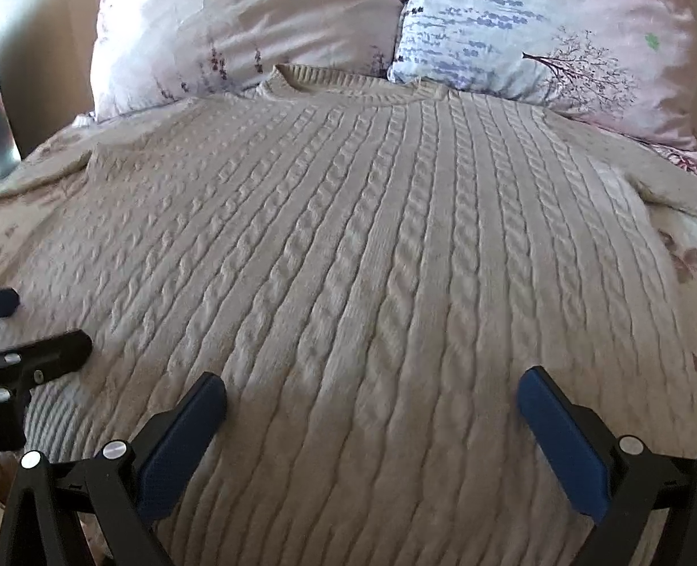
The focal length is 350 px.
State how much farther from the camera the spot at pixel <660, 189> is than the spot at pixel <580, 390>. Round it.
4 inches.

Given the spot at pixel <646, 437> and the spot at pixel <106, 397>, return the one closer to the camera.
The spot at pixel <646, 437>.

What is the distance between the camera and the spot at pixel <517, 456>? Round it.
3 inches.

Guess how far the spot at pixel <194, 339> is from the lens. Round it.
5 inches.

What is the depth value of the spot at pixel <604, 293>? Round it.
5 inches.

